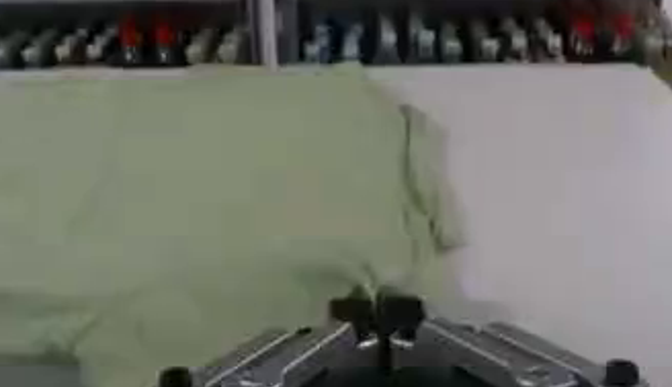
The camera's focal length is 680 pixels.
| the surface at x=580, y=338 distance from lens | 409 mm |
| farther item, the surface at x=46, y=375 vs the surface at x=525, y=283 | the surface at x=525, y=283 |
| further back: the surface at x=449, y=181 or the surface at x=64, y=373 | the surface at x=449, y=181 |
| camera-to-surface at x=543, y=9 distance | 1361 mm |
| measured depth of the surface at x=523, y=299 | 443 mm |
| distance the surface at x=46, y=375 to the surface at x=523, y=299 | 292 mm |
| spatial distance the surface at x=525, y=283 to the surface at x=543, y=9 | 1046 mm |
